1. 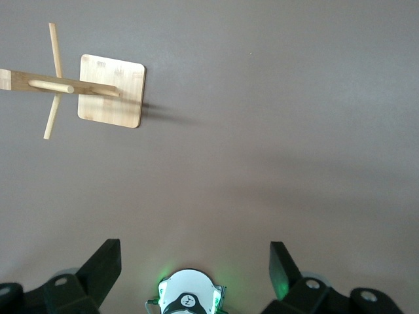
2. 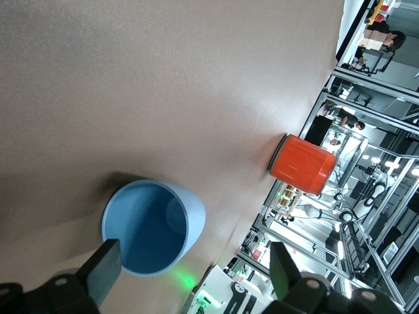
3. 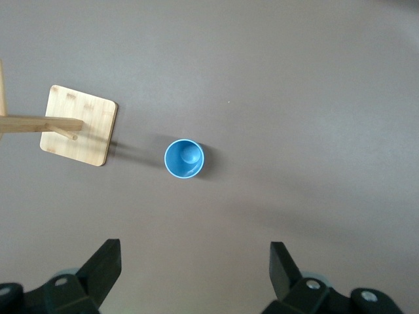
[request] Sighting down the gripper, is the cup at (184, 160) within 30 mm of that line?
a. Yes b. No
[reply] b
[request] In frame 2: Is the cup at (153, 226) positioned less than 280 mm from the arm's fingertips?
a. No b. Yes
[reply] b
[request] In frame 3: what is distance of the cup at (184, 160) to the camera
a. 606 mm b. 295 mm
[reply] a
